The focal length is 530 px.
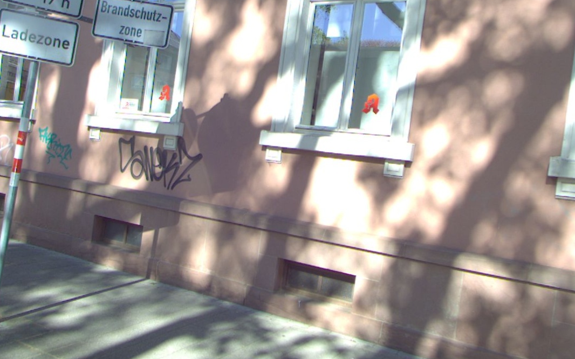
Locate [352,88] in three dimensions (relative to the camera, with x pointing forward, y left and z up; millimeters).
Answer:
(4994, -603, 811)

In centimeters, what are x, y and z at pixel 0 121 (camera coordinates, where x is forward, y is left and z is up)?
(720, 398, 78)

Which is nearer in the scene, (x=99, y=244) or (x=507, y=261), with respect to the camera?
(x=507, y=261)

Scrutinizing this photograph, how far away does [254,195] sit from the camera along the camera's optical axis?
520 centimetres

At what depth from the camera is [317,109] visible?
5.86m

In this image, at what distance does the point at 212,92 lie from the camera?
5529 millimetres

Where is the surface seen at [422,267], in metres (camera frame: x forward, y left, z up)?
(4.35, -1.08, -0.68)

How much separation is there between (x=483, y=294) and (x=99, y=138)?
4505 millimetres

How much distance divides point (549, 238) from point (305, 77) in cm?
255

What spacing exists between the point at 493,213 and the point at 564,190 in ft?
1.66

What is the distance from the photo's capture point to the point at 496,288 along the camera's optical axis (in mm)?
4093

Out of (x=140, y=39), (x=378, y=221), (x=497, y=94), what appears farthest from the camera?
(x=378, y=221)

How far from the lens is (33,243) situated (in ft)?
21.6

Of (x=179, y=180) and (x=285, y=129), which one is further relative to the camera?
(x=179, y=180)

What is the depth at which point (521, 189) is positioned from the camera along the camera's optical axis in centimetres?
413

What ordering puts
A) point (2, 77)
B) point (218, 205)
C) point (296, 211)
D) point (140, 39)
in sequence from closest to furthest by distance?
point (140, 39), point (296, 211), point (218, 205), point (2, 77)

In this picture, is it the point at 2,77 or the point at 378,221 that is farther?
the point at 2,77

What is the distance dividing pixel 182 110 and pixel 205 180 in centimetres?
83

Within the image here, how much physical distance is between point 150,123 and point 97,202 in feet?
3.82

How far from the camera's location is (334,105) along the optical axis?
556 centimetres

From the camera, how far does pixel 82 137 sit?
6419 millimetres

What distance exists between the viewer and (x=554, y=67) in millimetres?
4063

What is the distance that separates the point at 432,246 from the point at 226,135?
7.54ft
